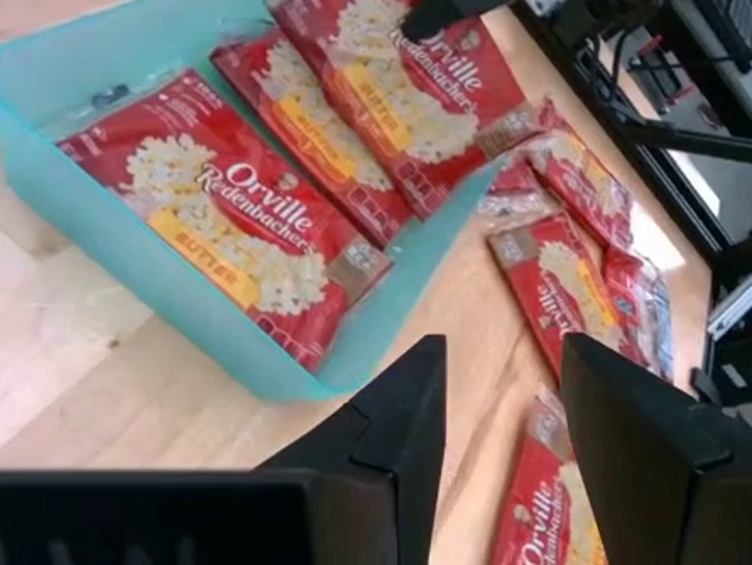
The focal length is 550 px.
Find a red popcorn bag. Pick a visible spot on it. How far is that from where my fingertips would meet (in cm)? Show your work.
Where the fingertips would meet: at (506, 361), depth ≈ 11.0 cm
Red popcorn bag: at (171, 151), depth ≈ 27.4 cm
Ahead = object depth - fingertip depth = 27.4 - 11.0 = 16.4 cm
Right of the fingertips ≈ -15.3 cm
Down from the fingertips ≈ -7.7 cm
Straight-line distance = √(ahead² + right² + down²) = √(16.4² + (-15.3)² + (-7.7)²) = 23.7 cm
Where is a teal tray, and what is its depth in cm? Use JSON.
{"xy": [115, 46], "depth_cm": 24.6}
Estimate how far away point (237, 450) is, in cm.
25.6
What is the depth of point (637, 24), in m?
0.59
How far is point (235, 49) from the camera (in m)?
0.32
